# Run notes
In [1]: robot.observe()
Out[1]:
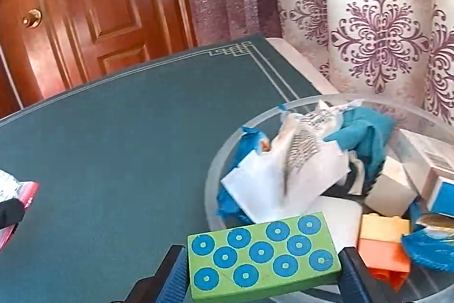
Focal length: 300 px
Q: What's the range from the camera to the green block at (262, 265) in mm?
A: 111mm
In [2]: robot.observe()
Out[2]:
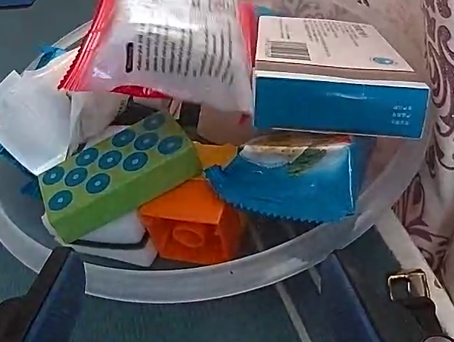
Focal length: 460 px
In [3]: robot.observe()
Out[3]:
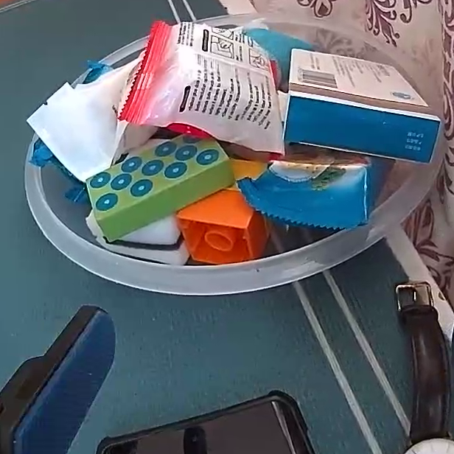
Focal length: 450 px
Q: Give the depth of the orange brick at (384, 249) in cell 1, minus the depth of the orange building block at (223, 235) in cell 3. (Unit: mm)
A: -30mm
